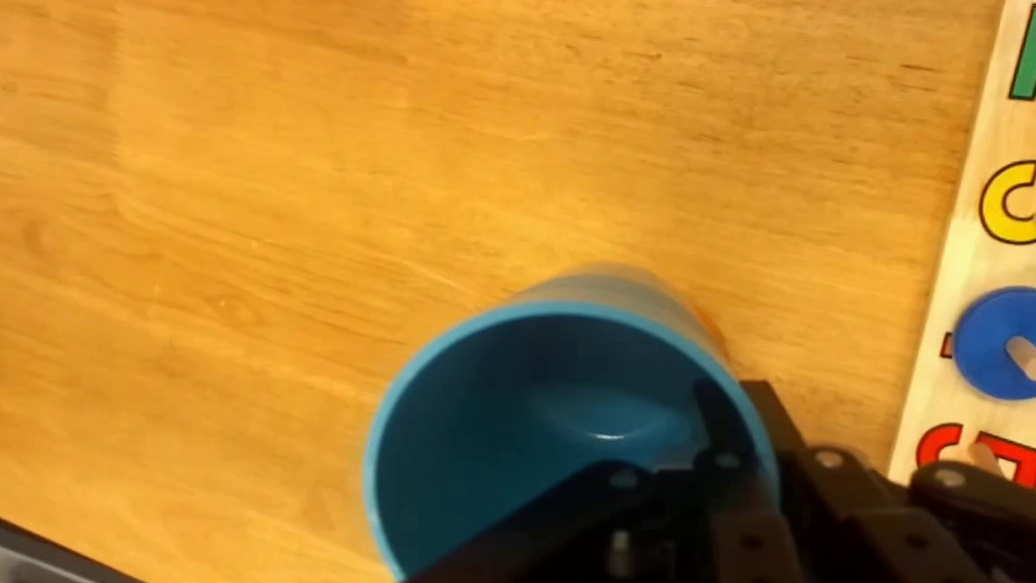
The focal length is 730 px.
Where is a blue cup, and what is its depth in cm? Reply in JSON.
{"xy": [554, 420], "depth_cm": 21.7}
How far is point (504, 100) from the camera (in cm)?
29.0
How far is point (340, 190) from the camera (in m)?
0.320
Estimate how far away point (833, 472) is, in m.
0.124
